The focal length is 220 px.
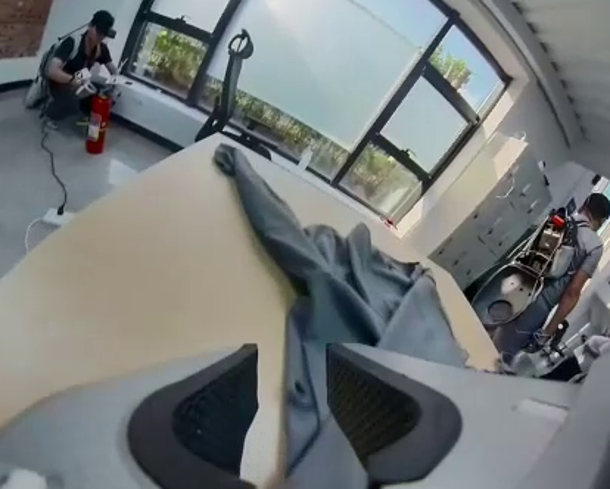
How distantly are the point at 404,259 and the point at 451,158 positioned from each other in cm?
214.1

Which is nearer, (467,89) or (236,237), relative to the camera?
(236,237)

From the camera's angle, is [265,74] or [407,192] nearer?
[265,74]

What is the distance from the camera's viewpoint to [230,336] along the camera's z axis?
0.177 meters

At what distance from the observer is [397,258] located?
1.843ft

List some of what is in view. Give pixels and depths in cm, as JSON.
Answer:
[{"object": "red fire extinguisher", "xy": [96, 124], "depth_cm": 100.9}]

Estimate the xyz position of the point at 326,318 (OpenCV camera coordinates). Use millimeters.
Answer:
(23, 77, 225)

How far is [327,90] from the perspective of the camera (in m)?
1.761

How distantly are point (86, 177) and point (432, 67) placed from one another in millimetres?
2890

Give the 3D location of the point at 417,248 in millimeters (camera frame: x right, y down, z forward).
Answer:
(1088, 39, 2040)

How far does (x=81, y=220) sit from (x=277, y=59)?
215.5 centimetres

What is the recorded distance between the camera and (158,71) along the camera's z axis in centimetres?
155.4

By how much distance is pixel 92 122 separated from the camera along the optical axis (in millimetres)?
986

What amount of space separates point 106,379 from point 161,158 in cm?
203.1

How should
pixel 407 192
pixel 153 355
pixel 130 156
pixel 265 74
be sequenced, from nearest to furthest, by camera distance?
pixel 153 355
pixel 130 156
pixel 265 74
pixel 407 192

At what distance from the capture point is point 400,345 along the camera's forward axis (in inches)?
10.30

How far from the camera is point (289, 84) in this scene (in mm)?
1727

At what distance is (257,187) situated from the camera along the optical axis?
33.1cm
